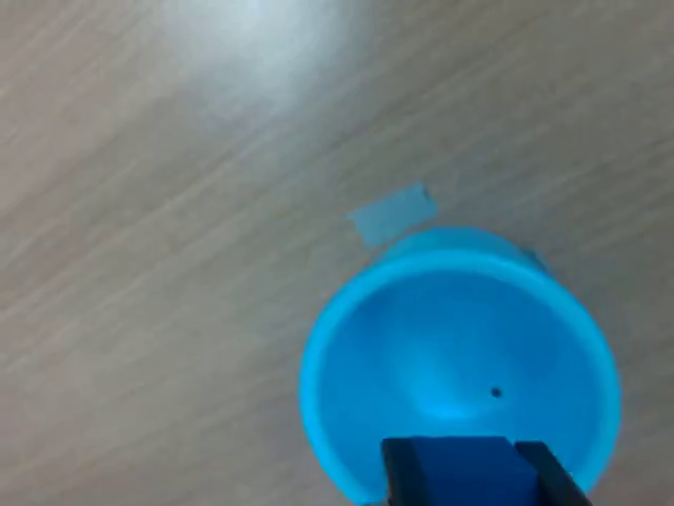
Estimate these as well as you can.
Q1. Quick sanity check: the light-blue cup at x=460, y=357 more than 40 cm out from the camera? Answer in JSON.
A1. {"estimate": false}

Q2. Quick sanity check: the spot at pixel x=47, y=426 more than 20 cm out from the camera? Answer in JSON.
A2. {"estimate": true}

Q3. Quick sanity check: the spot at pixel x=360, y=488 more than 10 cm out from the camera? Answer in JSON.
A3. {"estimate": true}

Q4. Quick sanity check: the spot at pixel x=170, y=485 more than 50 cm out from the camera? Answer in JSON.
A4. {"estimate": false}

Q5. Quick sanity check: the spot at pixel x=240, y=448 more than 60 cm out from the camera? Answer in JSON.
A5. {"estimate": false}

